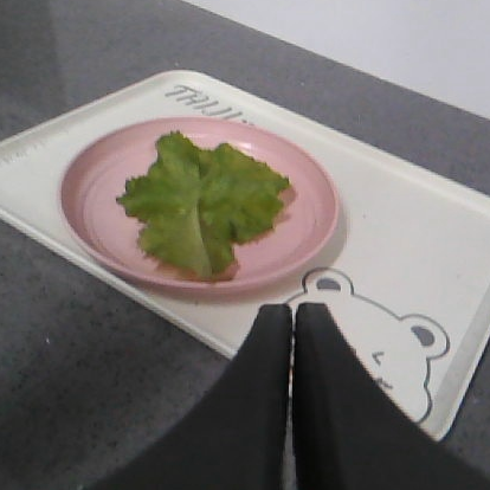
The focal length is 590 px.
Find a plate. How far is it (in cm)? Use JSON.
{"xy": [91, 186], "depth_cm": 43.2}
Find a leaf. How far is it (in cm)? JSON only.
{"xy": [202, 201], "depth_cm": 41.7}
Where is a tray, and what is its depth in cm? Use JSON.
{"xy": [416, 271], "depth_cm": 43.4}
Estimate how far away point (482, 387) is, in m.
0.36
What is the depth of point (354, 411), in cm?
7.9
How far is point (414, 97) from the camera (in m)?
0.67
